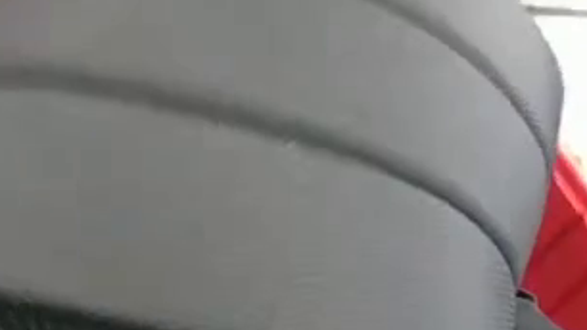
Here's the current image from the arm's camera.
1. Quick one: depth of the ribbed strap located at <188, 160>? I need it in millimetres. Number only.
75
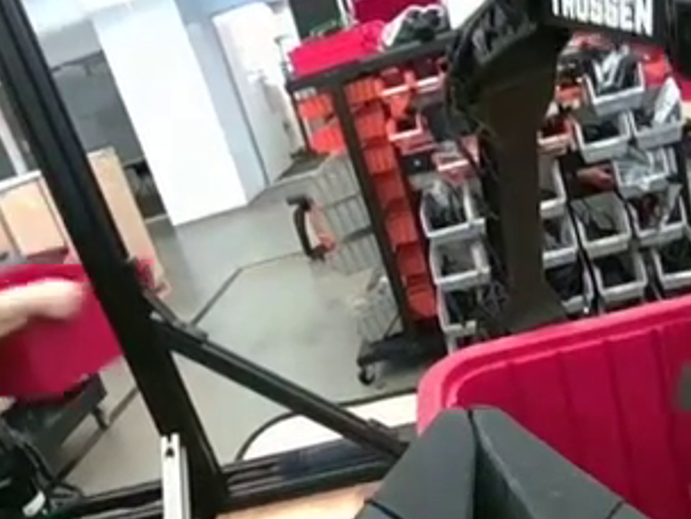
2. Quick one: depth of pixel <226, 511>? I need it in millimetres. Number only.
801
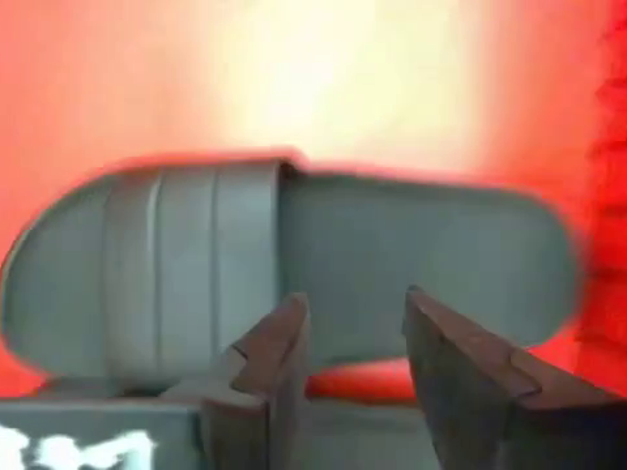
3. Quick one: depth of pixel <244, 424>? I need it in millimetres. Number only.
46
